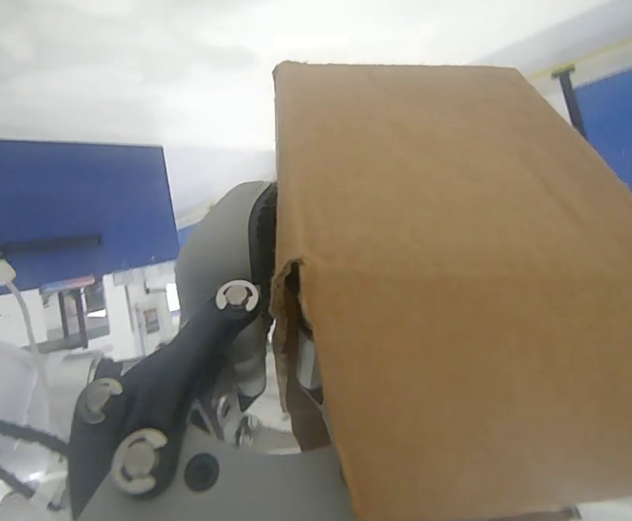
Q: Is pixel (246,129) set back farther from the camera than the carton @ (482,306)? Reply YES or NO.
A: YES
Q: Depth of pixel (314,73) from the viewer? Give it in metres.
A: 0.12
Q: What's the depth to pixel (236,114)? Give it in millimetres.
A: 476
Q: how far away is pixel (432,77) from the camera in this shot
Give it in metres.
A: 0.12
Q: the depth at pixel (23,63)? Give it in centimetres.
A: 26
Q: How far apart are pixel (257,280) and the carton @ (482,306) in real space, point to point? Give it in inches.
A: 2
